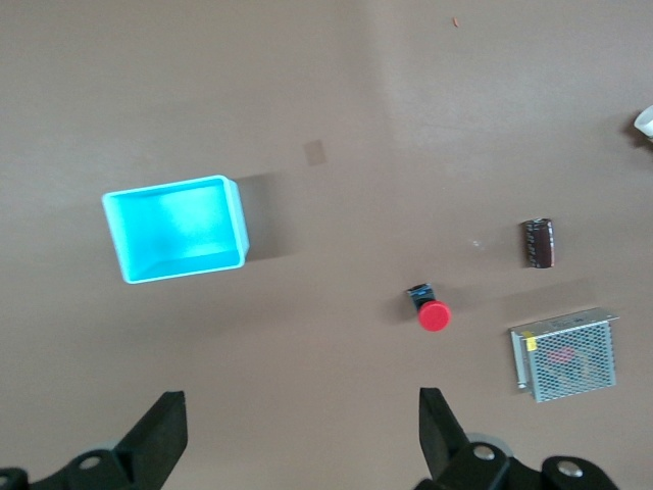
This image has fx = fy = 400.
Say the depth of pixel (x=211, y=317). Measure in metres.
It's 0.548 m away.
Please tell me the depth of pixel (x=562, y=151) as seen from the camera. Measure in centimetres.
Roughly 50.6 cm.
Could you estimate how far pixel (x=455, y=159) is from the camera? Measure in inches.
Estimated at 20.0 in.
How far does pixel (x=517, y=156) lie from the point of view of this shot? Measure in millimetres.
Pixel (x=517, y=156) sits about 507 mm away.
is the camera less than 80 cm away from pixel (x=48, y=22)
yes
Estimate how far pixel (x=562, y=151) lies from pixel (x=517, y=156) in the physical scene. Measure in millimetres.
roughly 58 mm
